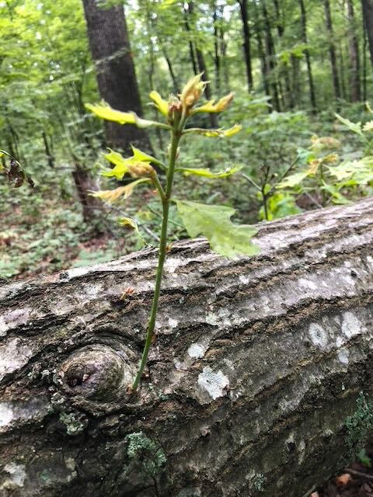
Operator: Find the true width of the gray lichen patch @ (213, 383).
Robot: A grasp on the gray lichen patch @ (213, 383) requires a jaw opening of about 2.4 cm.
Operator: teleop here, will the knot on log fit between the pads at 10 cm open? (Y/N)
Robot: Y
Operator: I'd like to know the width of the green stem.
Robot: The breadth of the green stem is about 0.5 cm.
